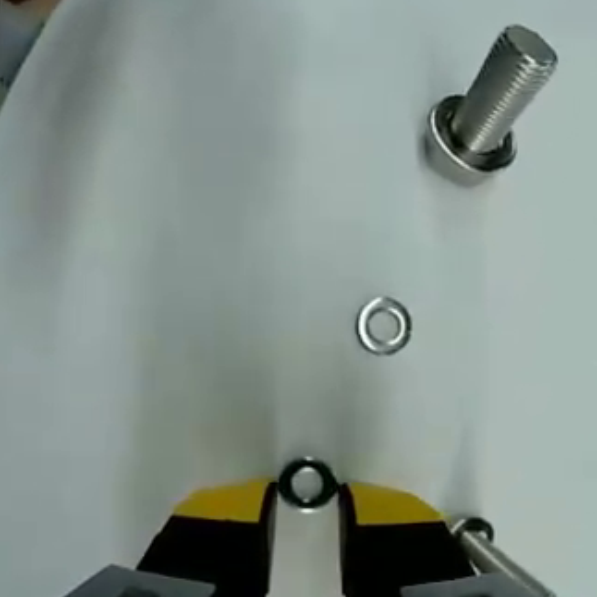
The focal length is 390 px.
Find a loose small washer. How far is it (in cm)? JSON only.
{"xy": [383, 326], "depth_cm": 13.1}
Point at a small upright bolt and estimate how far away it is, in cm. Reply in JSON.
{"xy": [499, 560], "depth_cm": 9.2}
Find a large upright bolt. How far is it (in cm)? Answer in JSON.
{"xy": [494, 104], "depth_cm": 9.9}
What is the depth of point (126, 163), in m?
0.14
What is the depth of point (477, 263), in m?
0.13
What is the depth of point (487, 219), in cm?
13.7
